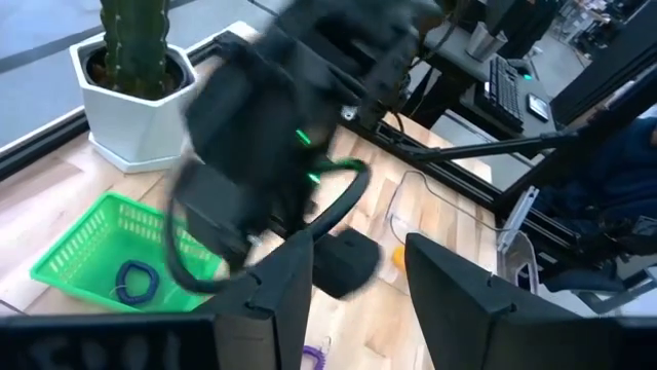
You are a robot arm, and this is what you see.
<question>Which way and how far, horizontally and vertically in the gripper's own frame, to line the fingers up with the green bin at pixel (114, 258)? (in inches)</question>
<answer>You'd move 10.6 inches left and 6.2 inches down.</answer>
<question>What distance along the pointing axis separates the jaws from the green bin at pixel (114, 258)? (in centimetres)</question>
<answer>24.1 centimetres forward.</answer>
